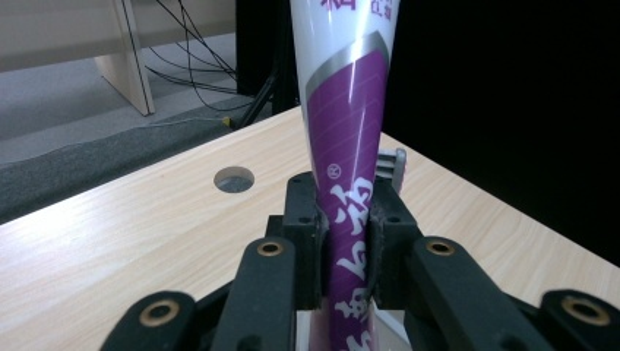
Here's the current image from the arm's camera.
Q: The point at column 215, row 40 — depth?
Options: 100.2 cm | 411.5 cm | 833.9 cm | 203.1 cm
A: 203.1 cm
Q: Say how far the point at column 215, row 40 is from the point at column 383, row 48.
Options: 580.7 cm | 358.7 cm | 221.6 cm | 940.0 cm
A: 221.6 cm
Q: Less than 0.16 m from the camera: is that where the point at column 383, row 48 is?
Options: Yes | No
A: Yes
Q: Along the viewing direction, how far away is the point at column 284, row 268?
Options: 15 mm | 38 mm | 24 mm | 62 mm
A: 62 mm
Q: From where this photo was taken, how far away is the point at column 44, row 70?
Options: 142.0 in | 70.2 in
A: 70.2 in
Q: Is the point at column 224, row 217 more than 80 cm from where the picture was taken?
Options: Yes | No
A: No
